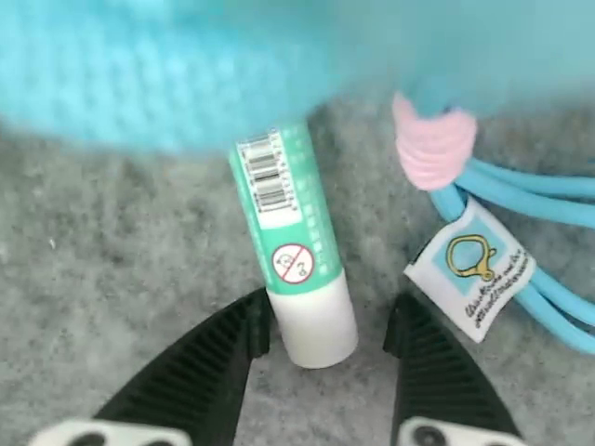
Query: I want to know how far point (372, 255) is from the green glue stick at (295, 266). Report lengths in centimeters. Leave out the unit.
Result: 2.3
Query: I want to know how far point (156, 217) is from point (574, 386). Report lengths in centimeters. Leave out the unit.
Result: 13.9
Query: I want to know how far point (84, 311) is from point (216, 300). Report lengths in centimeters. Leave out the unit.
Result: 3.6
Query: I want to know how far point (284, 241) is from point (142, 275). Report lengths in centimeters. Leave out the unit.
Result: 4.1
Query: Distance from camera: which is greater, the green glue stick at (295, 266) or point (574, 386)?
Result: point (574, 386)
